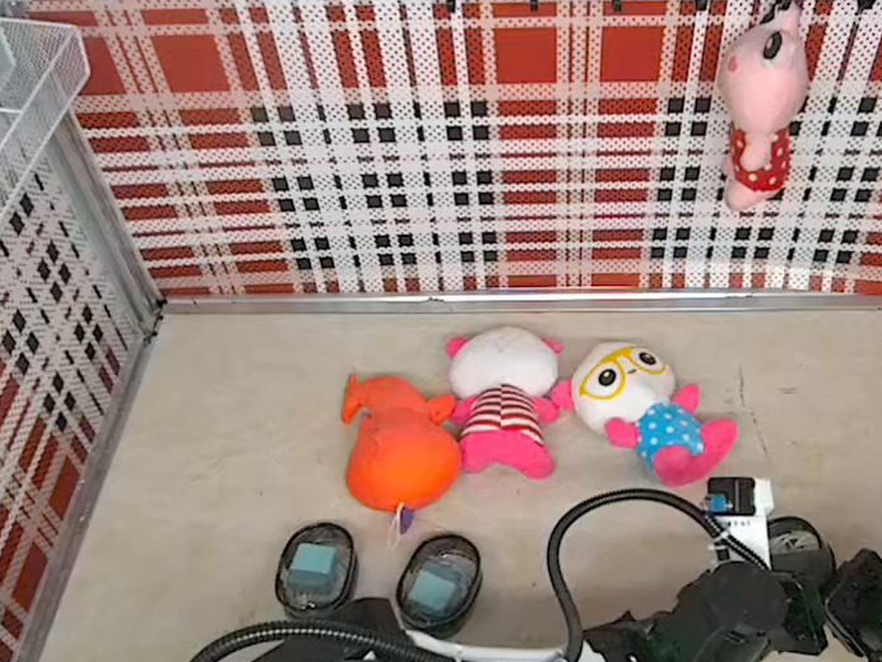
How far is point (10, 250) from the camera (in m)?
0.99
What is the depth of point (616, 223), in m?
1.22
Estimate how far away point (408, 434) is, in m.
1.00
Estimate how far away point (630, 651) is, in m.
0.67
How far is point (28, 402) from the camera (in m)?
1.01
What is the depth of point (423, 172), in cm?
113.7
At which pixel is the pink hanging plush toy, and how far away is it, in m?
(761, 75), 0.919 m
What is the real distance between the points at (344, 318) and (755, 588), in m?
0.78
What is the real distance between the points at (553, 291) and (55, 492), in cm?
65.8
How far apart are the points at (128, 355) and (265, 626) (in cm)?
90.5
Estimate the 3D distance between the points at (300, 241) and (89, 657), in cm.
55.8
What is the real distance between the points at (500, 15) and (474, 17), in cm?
2.7
